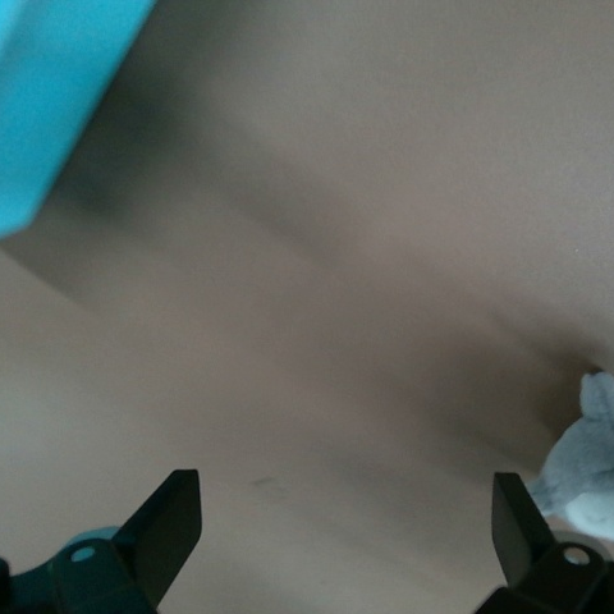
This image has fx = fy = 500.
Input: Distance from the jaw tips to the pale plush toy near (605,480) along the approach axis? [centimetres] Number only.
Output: 13.4
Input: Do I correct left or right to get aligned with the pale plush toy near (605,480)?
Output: right
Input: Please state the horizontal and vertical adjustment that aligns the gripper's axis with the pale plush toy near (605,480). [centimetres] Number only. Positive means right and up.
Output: 15.0, -5.2
